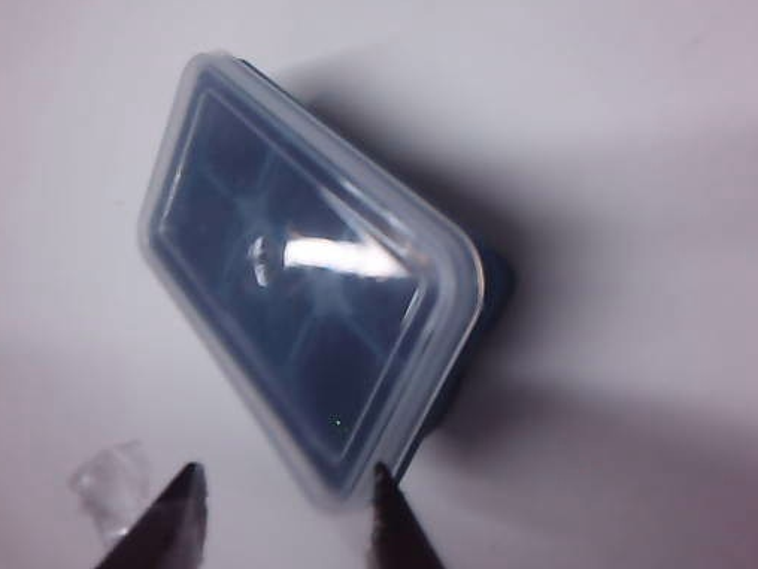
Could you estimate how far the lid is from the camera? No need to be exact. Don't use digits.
one hundred sixty-six millimetres
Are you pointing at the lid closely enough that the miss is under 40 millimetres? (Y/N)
Y
